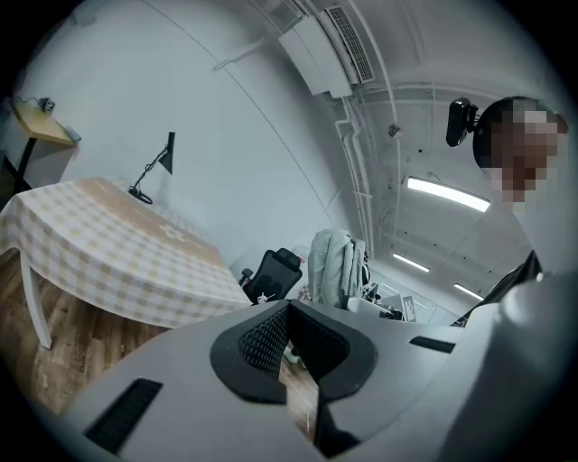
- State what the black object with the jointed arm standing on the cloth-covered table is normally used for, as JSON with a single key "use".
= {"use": "lighting up a work area"}
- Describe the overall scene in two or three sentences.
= This is a wide-angle, fisheye view of an indoor room with white walls, a wood-look floor and exposed pipes along the ceiling. A table with a checkered cloth and a black lamp stands on the left, with an office chair and hanging clothes farther back. Part of a person with a pixelated face appears on the right, and a grey and black gripper fills the foreground.
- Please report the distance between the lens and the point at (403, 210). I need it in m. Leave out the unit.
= 2.89
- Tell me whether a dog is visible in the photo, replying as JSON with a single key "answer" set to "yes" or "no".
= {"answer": "no"}
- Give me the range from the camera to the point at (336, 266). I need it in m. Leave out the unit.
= 0.20
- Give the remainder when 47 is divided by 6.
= The remainder is 5.
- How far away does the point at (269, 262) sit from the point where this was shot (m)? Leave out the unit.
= 1.54
